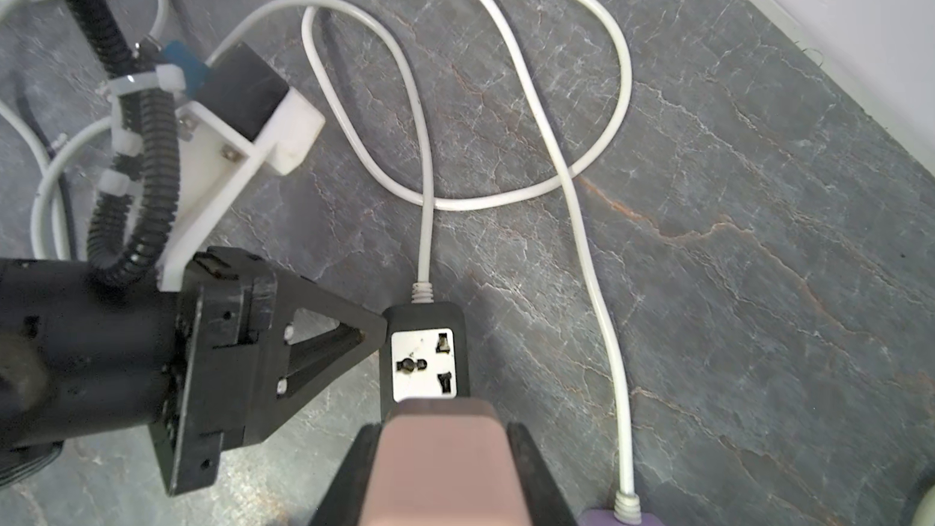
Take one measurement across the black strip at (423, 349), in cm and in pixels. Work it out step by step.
Physical size ≈ 4.8 cm
Edges: (381, 350), (467, 348)
Size in pixels = √((467 − 381)² + (350 − 348)²) = 86 px
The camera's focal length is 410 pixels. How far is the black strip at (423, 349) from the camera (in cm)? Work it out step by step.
Depth = focal length × physical size / size in pixels = 410 × 4.8 / 86 = 22.9 cm
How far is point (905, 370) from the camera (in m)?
0.247
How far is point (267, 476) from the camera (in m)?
0.238
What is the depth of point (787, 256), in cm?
26.4
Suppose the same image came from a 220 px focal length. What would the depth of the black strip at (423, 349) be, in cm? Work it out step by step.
Depth = focal length × physical size / size in pixels = 220 × 4.8 / 86 = 12.3 cm
